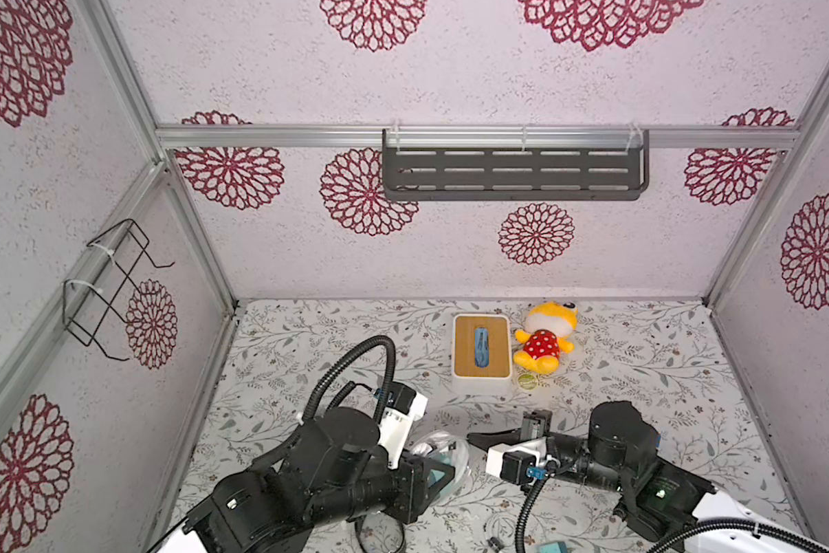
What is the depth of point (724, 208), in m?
1.093
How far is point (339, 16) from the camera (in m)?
0.810
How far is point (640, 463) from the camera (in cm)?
54.8
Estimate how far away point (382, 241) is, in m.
1.151
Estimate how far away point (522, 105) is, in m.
0.920
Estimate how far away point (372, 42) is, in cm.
83.8
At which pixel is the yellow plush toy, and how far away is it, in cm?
(541, 338), 108.3 cm
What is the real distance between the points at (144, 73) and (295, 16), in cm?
29.1
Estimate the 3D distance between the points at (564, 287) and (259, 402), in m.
0.760
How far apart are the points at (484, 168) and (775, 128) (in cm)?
54.5
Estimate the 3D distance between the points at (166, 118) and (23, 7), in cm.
26.4
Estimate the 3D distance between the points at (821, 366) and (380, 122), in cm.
92.2
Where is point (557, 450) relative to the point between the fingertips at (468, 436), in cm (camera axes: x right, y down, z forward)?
10.5, 0.6, -6.2
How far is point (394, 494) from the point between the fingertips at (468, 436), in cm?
15.3
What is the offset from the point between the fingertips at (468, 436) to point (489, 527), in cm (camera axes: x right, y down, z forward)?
4.4, 19.1, 20.0
